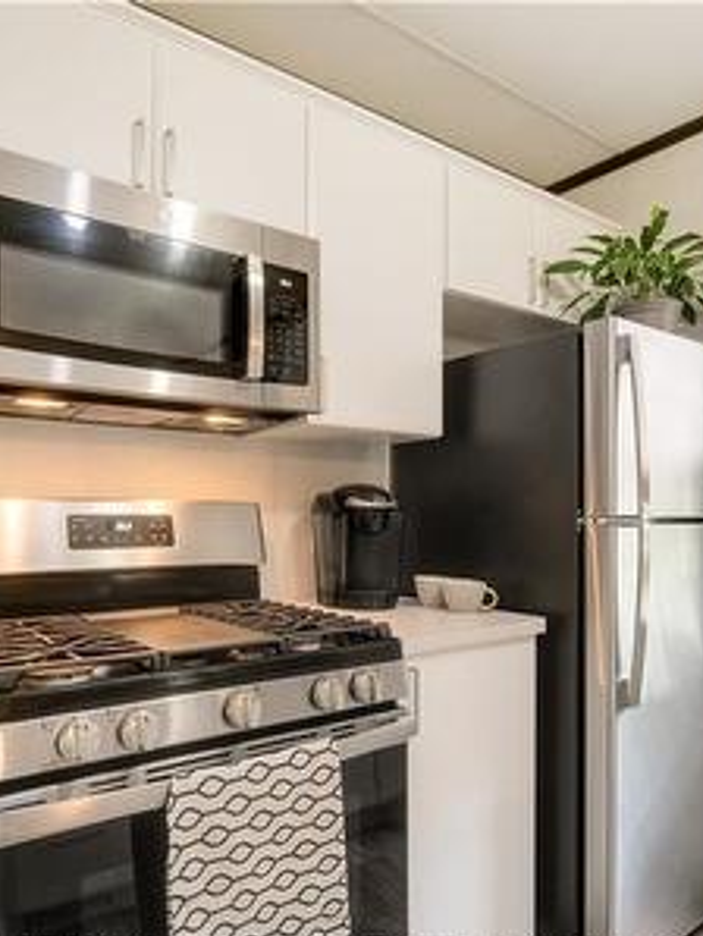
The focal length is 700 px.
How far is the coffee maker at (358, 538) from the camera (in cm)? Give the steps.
Edges: (358, 483), (358, 609)
Physical size ≈ 35.4 cm
Size in the image = 609 − 483 = 126 px
Distance from the camera = focal length × physical size / size in the image = 700 × 35.4 / 126 = 196.7 cm
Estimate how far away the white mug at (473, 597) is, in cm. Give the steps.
Edges: (441, 595), (498, 595)
Physical size ≈ 15.9 cm
Size in the image = 498 − 441 = 57 px
Distance from the camera = focal length × physical size / size in the image = 700 × 15.9 / 57 = 195.3 cm
